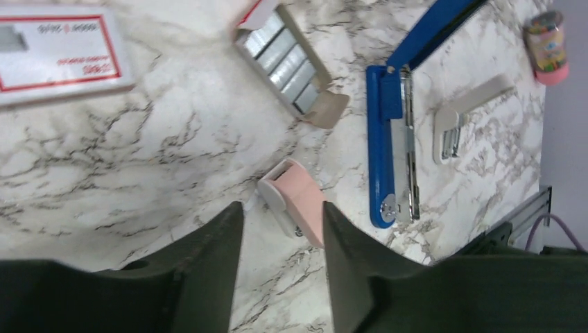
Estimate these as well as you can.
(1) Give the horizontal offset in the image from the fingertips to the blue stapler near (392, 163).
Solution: Close to 9.6 cm to the right.
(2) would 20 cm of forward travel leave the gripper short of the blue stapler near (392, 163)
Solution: No
